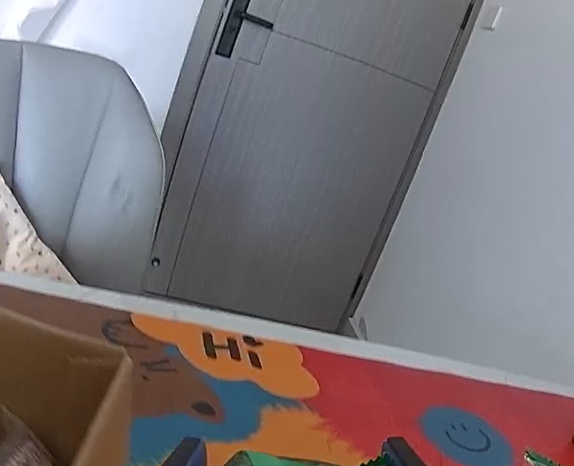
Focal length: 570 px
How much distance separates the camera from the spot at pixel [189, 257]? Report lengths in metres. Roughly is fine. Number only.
2.0
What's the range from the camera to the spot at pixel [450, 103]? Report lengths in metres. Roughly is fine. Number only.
1.9
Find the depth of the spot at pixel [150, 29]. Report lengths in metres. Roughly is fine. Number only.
1.7
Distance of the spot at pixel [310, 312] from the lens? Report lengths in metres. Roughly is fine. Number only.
2.2
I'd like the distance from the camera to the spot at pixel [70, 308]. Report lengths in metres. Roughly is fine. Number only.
0.4
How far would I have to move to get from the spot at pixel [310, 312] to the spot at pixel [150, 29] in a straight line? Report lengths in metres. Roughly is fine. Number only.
1.2
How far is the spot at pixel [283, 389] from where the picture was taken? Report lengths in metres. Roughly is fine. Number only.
0.4
